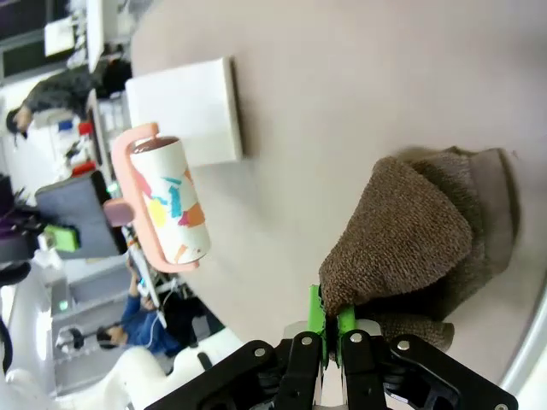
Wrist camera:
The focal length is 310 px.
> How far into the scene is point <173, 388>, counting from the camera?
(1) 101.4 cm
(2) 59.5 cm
(2) 59.5 cm
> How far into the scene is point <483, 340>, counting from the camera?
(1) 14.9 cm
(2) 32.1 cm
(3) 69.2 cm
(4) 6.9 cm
(1) 14.9 cm
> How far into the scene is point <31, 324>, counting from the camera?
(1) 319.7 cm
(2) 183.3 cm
(1) 319.7 cm
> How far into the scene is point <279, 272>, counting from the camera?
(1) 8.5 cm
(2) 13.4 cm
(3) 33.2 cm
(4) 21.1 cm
(3) 33.2 cm
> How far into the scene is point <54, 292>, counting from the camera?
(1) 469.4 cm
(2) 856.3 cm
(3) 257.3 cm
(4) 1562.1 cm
(1) 469.4 cm
